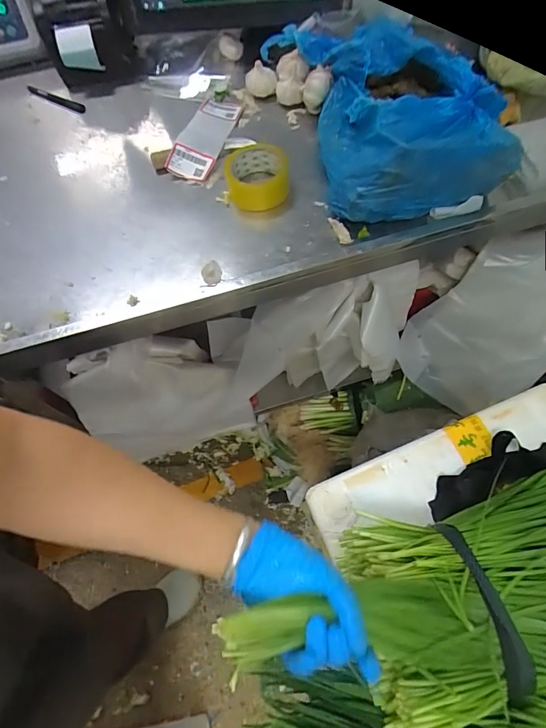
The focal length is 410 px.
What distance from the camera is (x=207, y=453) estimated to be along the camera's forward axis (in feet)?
4.208

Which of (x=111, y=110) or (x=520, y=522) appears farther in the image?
(x=111, y=110)

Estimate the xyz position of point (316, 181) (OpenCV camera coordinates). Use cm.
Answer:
(7.2, -30.1, 67.5)

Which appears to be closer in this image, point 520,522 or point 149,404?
point 520,522

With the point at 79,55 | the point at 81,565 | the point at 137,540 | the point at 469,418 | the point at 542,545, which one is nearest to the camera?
the point at 137,540

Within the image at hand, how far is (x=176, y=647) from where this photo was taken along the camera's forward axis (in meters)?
1.077

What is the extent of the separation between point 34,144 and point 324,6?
1.952 ft

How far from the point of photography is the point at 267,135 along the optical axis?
2.469ft

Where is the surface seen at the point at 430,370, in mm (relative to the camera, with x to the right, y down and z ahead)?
(396, 15, 1032)

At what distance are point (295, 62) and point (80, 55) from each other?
15.32 inches

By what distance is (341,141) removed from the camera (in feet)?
2.139

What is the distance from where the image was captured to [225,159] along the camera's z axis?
0.687 metres

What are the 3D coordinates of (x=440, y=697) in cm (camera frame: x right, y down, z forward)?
(16.2, 32.3, 39.7)

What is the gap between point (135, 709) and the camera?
1.025 meters

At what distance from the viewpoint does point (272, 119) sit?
752 mm

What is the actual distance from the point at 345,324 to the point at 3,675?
0.671 metres

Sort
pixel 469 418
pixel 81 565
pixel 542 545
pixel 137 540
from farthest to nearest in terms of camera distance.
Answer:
1. pixel 81 565
2. pixel 469 418
3. pixel 542 545
4. pixel 137 540

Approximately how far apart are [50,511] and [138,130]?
28.35 inches

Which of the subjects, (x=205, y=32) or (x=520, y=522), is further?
(x=205, y=32)

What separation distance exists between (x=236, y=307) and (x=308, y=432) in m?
0.669

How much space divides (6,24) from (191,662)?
1.466 m

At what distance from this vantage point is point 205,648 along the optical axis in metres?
1.073

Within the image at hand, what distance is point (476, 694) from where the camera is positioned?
1.328 feet
